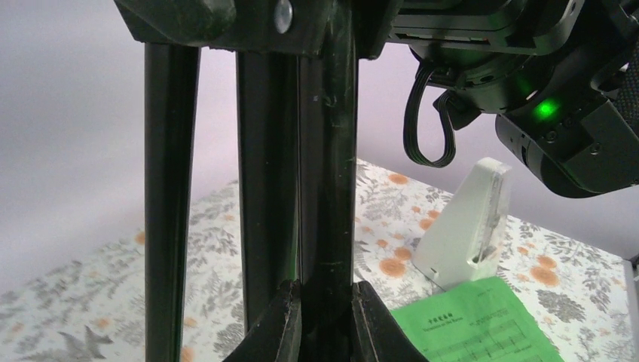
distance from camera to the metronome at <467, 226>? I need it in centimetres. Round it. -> Around 45 centimetres.
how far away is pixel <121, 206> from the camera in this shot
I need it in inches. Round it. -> Approximately 21 inches.
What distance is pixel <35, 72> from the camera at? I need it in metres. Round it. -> Around 0.38 metres.
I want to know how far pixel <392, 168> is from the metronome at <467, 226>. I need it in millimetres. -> About 415 millimetres.
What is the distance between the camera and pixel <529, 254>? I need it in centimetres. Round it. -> Looks like 57 centimetres.
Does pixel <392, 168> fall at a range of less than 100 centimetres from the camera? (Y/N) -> Y
